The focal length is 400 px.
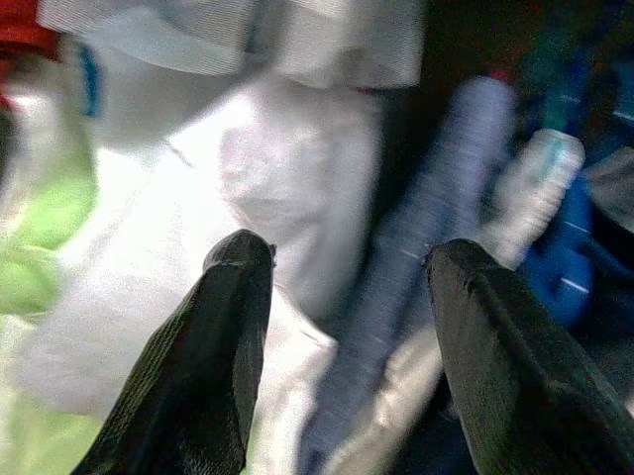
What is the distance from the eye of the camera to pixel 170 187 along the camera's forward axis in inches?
7.16

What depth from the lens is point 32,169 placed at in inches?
9.05

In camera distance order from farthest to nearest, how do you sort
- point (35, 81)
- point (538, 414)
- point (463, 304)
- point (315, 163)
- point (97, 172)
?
point (315, 163) → point (97, 172) → point (35, 81) → point (463, 304) → point (538, 414)

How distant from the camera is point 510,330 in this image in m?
0.065

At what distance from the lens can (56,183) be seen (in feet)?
0.771

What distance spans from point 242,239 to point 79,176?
0.193m

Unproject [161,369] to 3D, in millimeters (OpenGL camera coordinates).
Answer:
(-24, -20, -60)

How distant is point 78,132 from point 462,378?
236 mm

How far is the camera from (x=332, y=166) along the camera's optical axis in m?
0.306

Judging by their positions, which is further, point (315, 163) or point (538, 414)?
point (315, 163)

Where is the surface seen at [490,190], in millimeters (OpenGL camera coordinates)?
(87, 23, -204)

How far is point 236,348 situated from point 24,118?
0.209 m

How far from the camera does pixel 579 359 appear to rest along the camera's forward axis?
2.38 inches

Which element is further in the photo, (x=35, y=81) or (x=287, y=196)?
(x=287, y=196)

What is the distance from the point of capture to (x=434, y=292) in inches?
4.06

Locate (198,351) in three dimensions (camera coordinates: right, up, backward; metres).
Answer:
(-0.019, -0.018, -0.061)

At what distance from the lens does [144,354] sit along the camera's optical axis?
2.54 inches

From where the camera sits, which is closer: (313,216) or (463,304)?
(463,304)

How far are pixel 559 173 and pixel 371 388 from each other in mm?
173

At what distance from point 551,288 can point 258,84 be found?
17.2 cm

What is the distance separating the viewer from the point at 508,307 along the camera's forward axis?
0.069 meters

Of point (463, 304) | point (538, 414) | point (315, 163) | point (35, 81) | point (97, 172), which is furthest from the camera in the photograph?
point (315, 163)

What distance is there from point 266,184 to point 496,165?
12.5 centimetres
